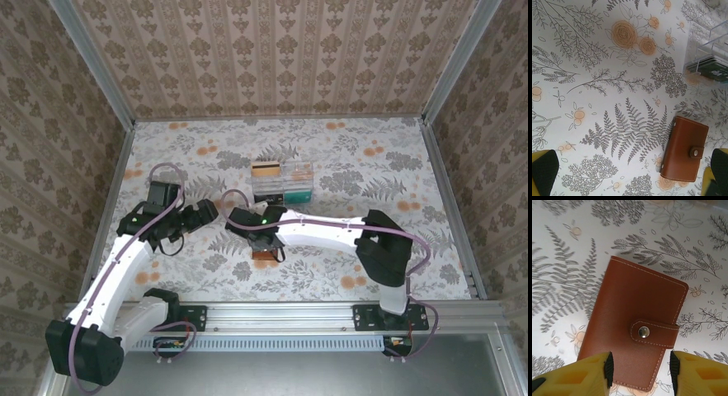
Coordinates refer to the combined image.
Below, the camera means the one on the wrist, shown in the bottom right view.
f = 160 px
Prompt: how far away is the table at pixel 545,322 from the camera in this shot
Give it in millimetres. Answer in a sentence.
Response: The distance between the lens and the table at pixel 545,322 is 156 mm.

Prompt: Not the pixel distance, the real one: how far is the card holder at pixel 631,318 from the table at pixel 545,322? Give it in millimetres. Answer in a sentence.
Response: Between the card holder at pixel 631,318 and the table at pixel 545,322, the distance is 84 mm.

Prompt: the camera and the snap at pixel 643,331 less than 85 mm apart?
Response: no

Prompt: distance camera the spot at 588,213
Give it in millimetres. Answer in a sentence.
Response: The spot at 588,213 appears at a camera distance of 150 mm.

Prompt: How far from the camera would you say the spot at 628,237 is? Give it in millimetres. Answer in a sentence.
Response: Relative to the camera, the spot at 628,237 sits at a depth of 152 mm.

Prompt: What's the depth of the spot at 552,347 in this frame? Give it in millimetres. Answer in a sentence.
Response: The z-distance from the camera to the spot at 552,347 is 158 mm.

